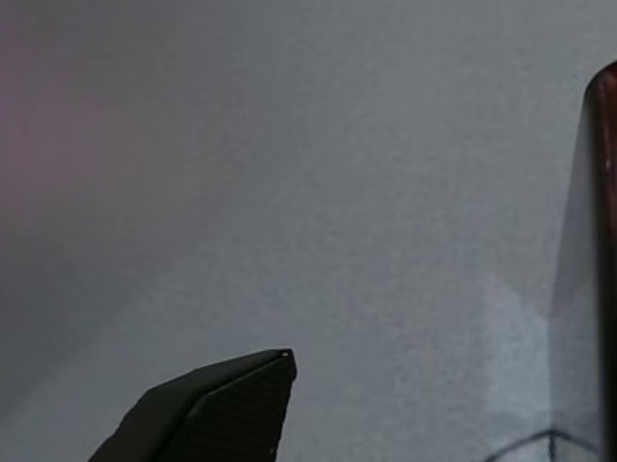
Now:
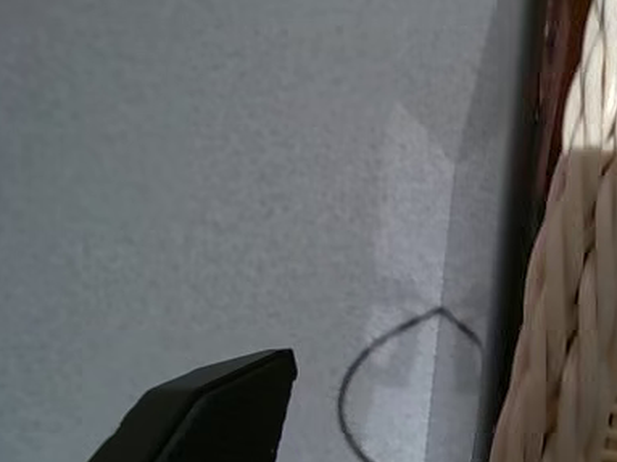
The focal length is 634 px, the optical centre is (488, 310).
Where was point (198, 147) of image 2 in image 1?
[327, 336]
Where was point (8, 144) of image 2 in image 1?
[178, 354]
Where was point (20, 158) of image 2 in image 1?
[187, 365]
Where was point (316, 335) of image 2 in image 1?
out of view
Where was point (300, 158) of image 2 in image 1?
[412, 333]
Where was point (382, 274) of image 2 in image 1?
[495, 427]
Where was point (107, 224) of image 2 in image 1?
hidden
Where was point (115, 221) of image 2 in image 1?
hidden
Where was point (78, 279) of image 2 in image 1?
hidden
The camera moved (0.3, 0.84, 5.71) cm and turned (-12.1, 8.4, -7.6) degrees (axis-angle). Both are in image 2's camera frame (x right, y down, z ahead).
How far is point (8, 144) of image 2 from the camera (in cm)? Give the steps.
Match in image 1: (178, 354)
Lens distortion: too large to triangulate
Depth by eye ≈ 56.0 cm
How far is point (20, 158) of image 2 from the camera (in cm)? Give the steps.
Match in image 1: (187, 365)
Lens distortion: too large to triangulate
Depth by eye ≈ 55.8 cm
